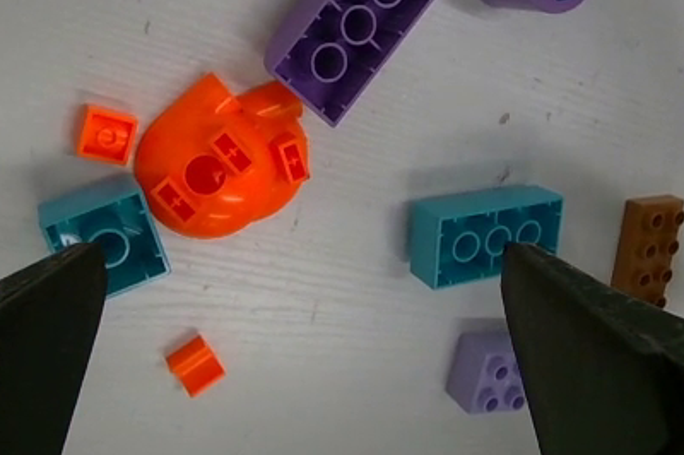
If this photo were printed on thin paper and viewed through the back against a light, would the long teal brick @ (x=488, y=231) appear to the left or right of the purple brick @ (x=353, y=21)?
Left
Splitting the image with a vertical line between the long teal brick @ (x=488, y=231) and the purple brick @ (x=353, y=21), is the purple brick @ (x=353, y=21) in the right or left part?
Left
